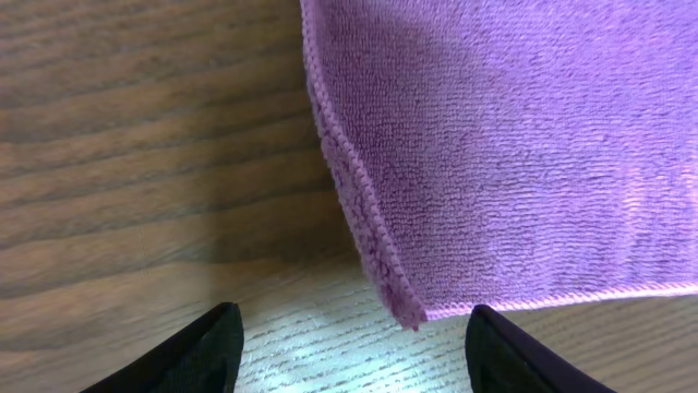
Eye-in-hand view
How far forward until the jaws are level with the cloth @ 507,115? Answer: 2 in
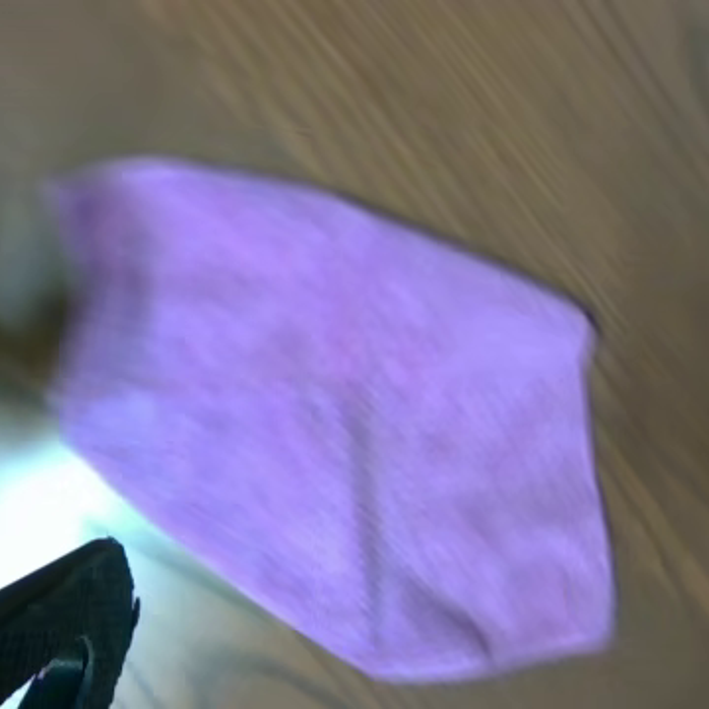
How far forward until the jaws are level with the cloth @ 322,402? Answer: 10 in
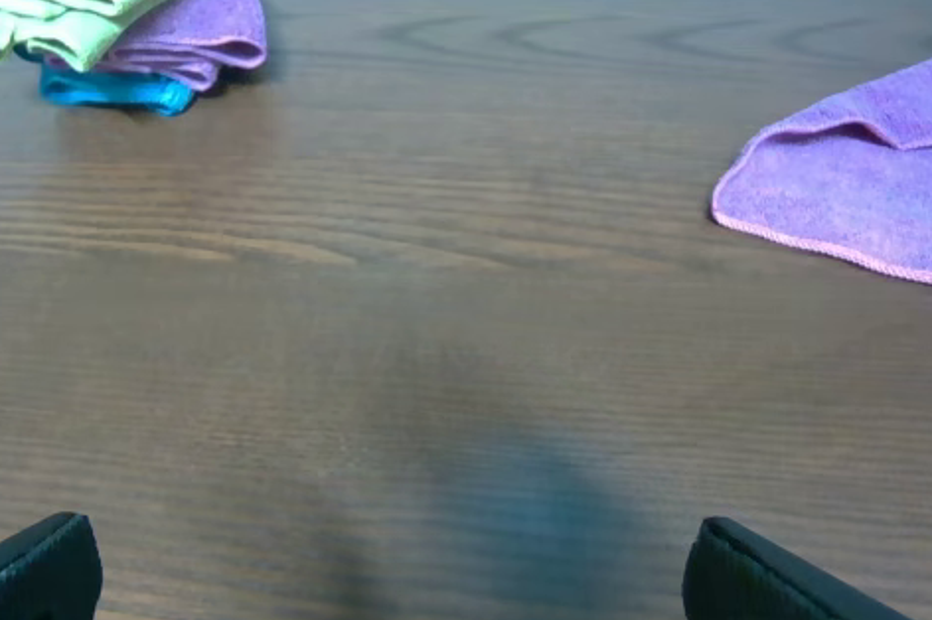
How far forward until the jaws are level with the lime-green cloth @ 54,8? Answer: 12 in
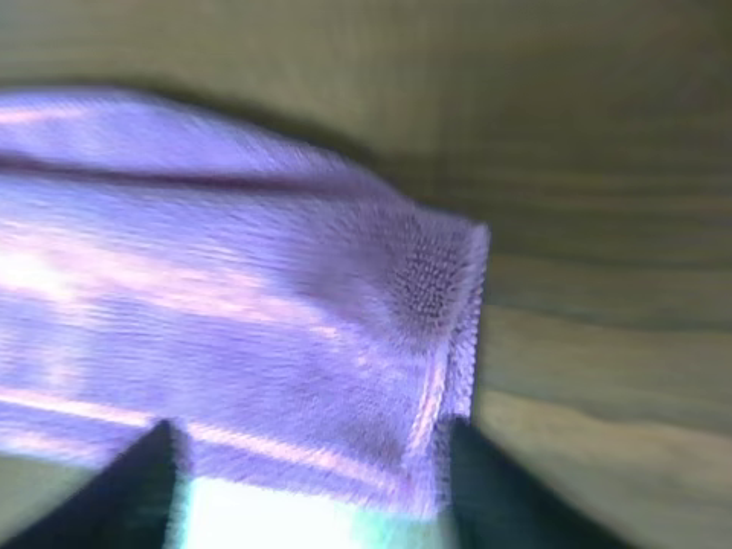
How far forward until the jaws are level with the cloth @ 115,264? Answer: 3 in
